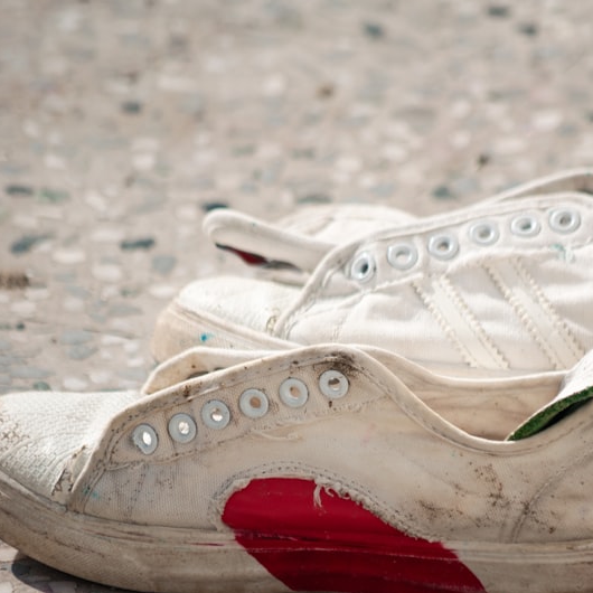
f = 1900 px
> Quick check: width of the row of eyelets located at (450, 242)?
0.5 inches
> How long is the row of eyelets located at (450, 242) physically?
3.8 inches
